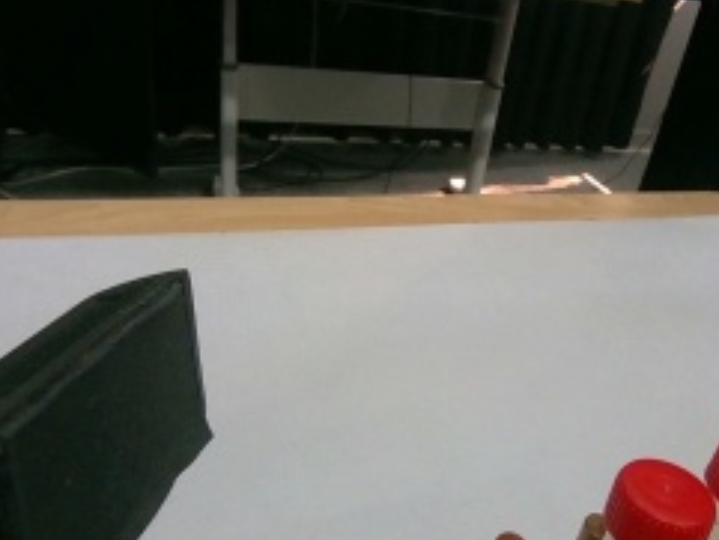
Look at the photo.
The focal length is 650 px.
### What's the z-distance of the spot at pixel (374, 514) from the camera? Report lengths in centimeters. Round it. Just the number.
28

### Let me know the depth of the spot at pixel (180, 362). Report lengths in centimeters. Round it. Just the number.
8

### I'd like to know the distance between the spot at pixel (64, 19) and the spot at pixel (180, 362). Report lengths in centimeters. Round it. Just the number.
187

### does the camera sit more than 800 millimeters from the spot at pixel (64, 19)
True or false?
true

